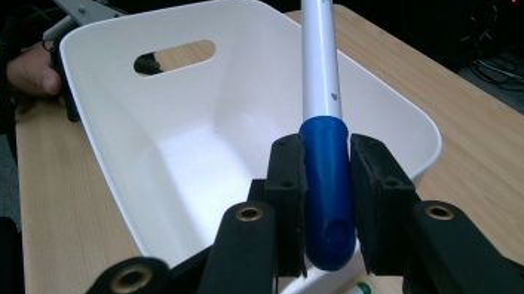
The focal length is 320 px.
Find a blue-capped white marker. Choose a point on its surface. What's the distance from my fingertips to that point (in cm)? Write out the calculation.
Where the fingertips would meet: pixel (324, 162), depth ≈ 11.2 cm
Blue-capped white marker: pixel (322, 118), depth ≈ 12.7 cm
Forward = object depth - fingertip depth = 12.7 - 11.2 = 1.5 cm
Right of the fingertips ≈ 0.1 cm
Down from the fingertips ≈ -1.7 cm
Total distance = sqrt(forward^2 + right^2 + down^2) = sqrt(1.5^2 + 0.1^2 + (-1.7)^2) = 2.3 cm
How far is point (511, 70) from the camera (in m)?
1.796
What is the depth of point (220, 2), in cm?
30.9
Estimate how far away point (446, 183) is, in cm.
35.9
